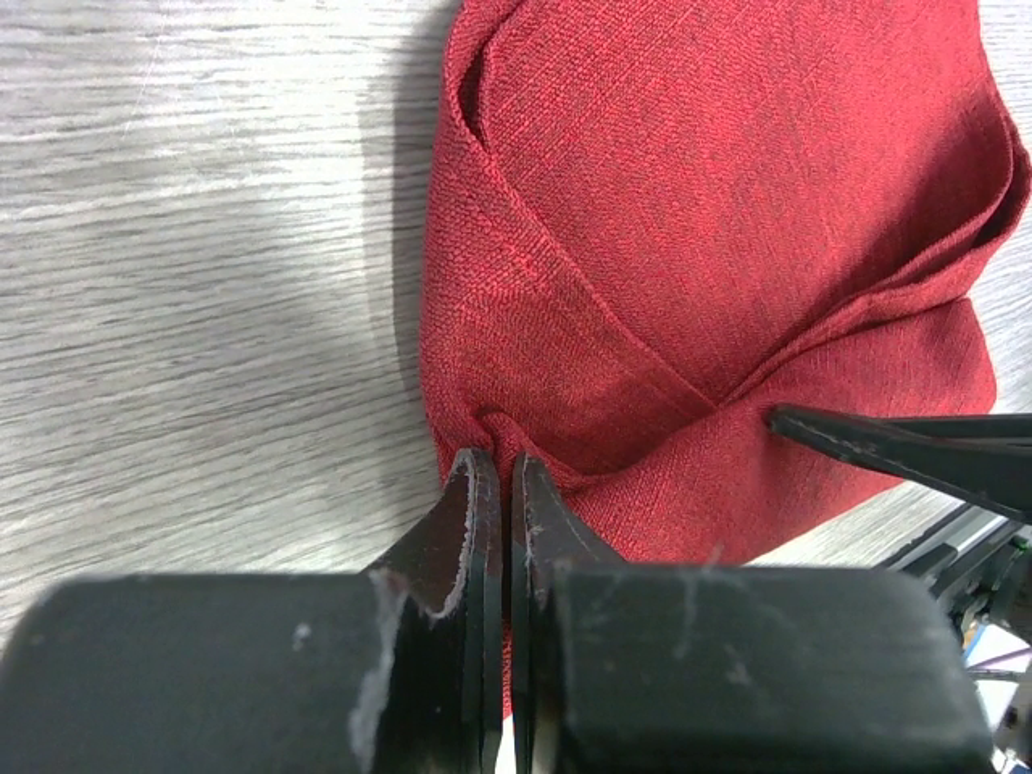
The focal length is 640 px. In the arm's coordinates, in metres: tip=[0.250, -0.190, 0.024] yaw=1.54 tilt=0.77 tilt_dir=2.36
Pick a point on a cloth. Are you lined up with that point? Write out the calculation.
Cloth: pixel (711, 210)
Going straight down, the gripper lands at: (476, 449)
Error right in the picture: about 0.075 m
Error up in the picture: about 0.055 m
Picture right, in the arm's axes = (cos(yaw), sin(yaw)) = (cos(1.54), sin(1.54)) = (0.031, 1.000)
Picture up, in the arm's axes = (-sin(yaw), cos(yaw)) = (-1.000, 0.031)
Move = error right * picture right + error up * picture up = 0.075 * (0.031, 1.000) + 0.055 * (-1.000, 0.031) = (-0.053, 0.077) m
New position = tip + move = (0.250, -0.190) + (-0.053, 0.077) = (0.197, -0.113) m
Distance to move = sqrt((-0.053)^2 + 0.077^2) = 0.093 m
Lined up (within 0.02 m)? 0.093 >= 0.02, so no
